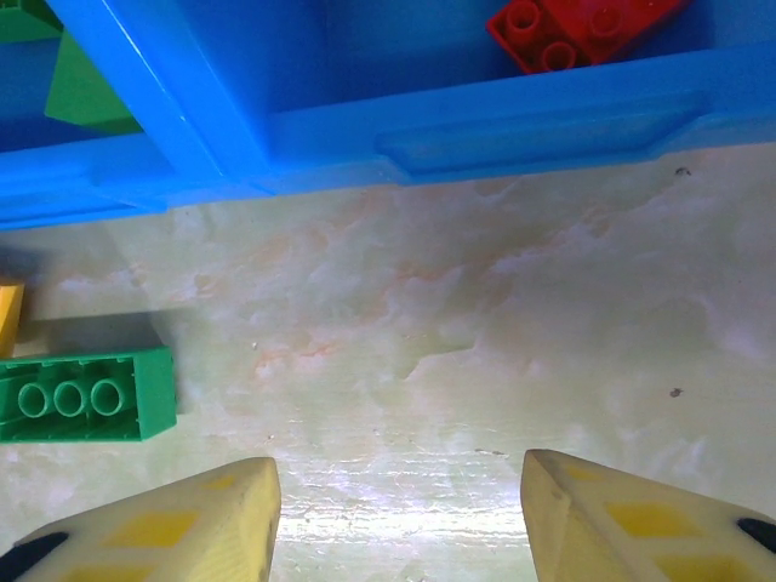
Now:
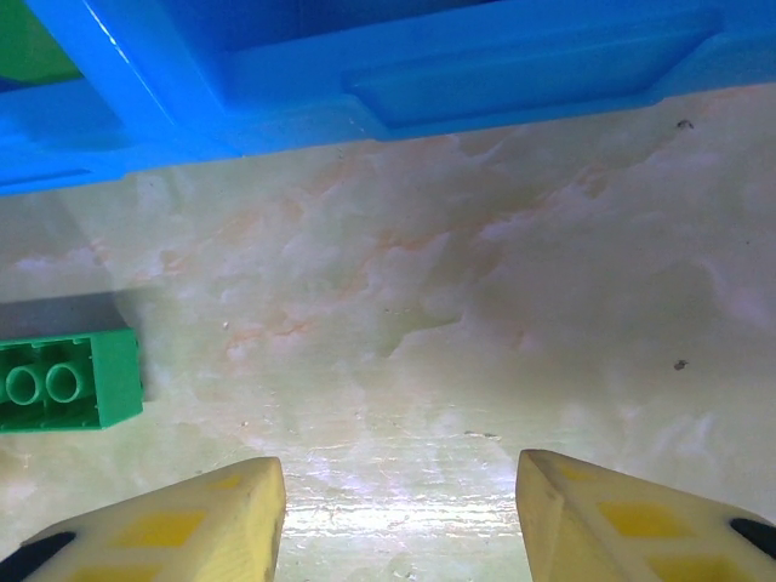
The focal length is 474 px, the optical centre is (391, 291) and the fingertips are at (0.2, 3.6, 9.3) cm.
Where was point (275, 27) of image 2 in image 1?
[316, 93]
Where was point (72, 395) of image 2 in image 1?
[115, 409]
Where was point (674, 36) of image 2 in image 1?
[670, 112]
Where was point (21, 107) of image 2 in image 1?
[82, 153]
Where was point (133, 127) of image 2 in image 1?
[185, 174]
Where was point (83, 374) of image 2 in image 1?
[124, 389]
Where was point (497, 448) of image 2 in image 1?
[505, 465]
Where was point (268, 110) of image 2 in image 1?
[307, 164]
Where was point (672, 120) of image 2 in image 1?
[671, 168]
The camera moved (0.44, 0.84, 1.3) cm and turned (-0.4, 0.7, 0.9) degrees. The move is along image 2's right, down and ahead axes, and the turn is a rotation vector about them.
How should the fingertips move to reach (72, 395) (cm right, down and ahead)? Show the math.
Match in image 1: (115, 409)
Lens distortion: small
With the camera's turn undone = (115, 409) rotated by (0.4, -0.7, -0.9) degrees = (110, 411)
Shift in x = 110 - 72 = 38 px
Pixels from centre = 110 - 391 = -281 px
Depth = (focal length × move right - pixels from centre × move ahead) / shift = (474 × 0.44 - (-281) × 1.3) / 38 = (208.56 - (-365.3)) / 38 = 573.86 / 38 = 15.1 cm
Right of the camera ≈ -10.3 cm
Down from the camera ≈ 3.4 cm
From the fingertips = (right, down, depth) - fingertips = (-10.3, 3.4, 15.1) - (0.2, 3.6, 9.3) = (-10.5, -0.2, 5.8) cm
Between the fingers? no
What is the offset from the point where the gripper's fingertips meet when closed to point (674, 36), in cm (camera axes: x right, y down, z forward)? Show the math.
Match in image 1: (670, 112)
Lens distortion: small
With the camera's turn undone = (670, 112) rotated by (0.4, -0.7, -0.9) degrees = (660, 105)
Shift in y = 105 - 36 = 69 px
Pixels from centre = 105 - 291 = -186 px
Depth = (focal length × move down - pixels from centre × move ahead) / shift = (474 × 0.84 - (-186) × 1.3) / 69 = (398.16 - (-241.8)) / 69 = 639.96 / 69 = 9.3 cm
Right of the camera = (x - centre x) × depth / focal length = (674 - 391) × 9.3 / 474 = 5.6 cm
Down from the camera = (y - centre y) × depth / focal length = (36 - 291) × 9.3 / 474 = -5.0 cm
From the fingertips = (right, down, depth) - fingertips = (5.6, -5.0, 9.3) - (0.2, 3.6, 9.3) = (5.4, -8.6, 0.0) cm
Between the fingers? no
